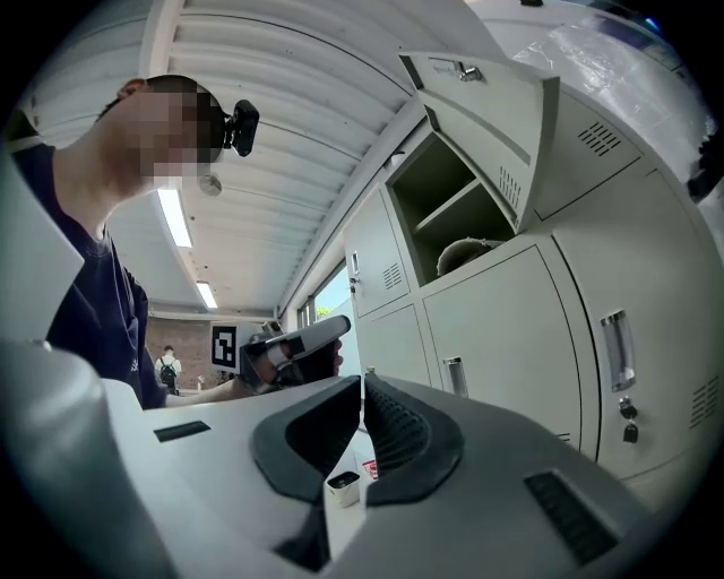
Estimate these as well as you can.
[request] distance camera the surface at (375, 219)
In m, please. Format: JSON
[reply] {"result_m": 0.596}
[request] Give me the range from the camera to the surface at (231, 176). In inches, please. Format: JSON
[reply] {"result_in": 47.8}
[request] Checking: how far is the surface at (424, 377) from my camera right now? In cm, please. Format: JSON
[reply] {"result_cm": 36.9}
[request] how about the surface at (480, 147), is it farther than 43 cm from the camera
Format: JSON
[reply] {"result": false}
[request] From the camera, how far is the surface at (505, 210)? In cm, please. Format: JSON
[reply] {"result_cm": 24.9}
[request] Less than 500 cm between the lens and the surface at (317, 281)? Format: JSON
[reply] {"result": true}
